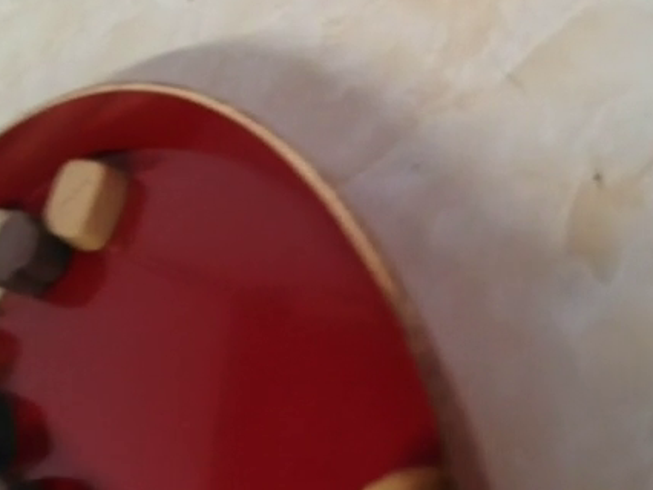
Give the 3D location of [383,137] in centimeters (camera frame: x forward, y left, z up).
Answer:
(18.4, -1.4, 2.6)

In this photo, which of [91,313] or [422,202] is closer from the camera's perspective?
[422,202]

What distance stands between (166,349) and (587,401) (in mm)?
111

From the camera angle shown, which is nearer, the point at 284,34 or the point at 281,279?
the point at 281,279

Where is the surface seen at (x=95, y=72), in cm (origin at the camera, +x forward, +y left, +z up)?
(27.4, 8.4, 6.2)

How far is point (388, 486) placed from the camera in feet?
0.446

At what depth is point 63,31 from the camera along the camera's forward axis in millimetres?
301

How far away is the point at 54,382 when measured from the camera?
229mm

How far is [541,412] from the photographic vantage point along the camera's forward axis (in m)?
0.141

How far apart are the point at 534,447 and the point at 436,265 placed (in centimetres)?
4.4

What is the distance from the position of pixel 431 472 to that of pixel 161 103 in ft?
0.396

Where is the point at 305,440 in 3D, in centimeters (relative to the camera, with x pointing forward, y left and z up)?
(16.7, 0.5, -4.2)

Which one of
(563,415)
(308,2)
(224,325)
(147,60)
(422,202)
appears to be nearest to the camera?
(563,415)

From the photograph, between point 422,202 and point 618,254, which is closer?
point 618,254

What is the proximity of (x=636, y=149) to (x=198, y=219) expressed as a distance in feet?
0.380

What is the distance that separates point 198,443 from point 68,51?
177 mm

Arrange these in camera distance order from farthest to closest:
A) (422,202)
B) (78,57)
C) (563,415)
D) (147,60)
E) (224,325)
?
(78,57) → (147,60) → (224,325) → (422,202) → (563,415)

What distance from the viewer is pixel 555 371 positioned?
0.465 ft

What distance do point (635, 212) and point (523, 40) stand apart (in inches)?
1.97

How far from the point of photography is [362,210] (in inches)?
7.13

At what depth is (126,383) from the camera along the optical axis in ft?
0.684

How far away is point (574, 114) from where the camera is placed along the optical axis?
155mm

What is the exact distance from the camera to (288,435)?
170mm
